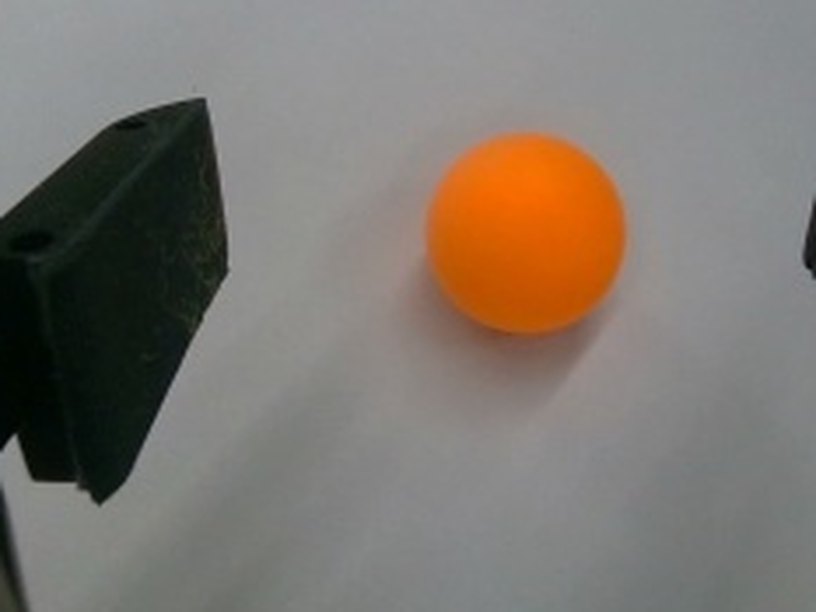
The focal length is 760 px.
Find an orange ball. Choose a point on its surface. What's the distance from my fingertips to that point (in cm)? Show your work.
Where the fingertips would meet: at (502, 177), depth ~ 10.8 cm
Orange ball: at (527, 229), depth ~ 13.6 cm
Forward = object depth - fingertip depth = 13.6 - 10.8 = 2.8 cm
Right of the fingertips ~ 0.6 cm
Down from the fingertips ~ 0.8 cm
Total distance = sqrt(forward**2 + right**2 + down**2) = sqrt(2.8**2 + 0.6**2 + 0.8**2) = 3.0 cm
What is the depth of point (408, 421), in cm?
15.1
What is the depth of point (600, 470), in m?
0.153
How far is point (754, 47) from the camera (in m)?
0.223
